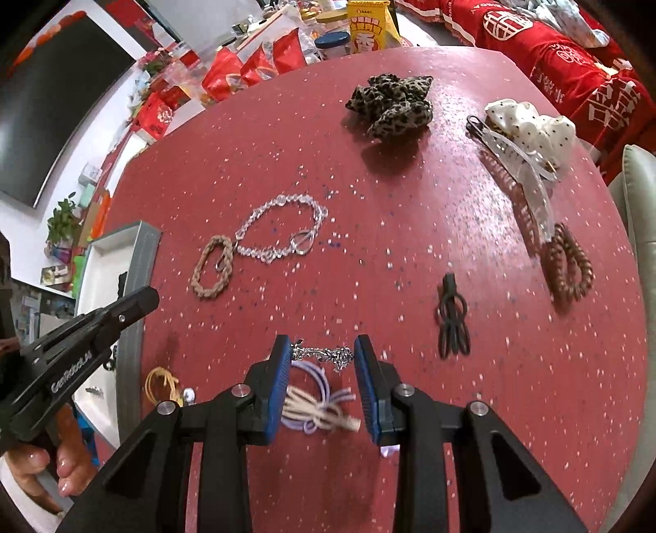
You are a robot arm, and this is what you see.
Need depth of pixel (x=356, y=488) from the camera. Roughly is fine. 13 cm
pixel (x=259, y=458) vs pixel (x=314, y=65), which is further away pixel (x=314, y=65)
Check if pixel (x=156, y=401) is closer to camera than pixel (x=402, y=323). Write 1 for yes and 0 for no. 0
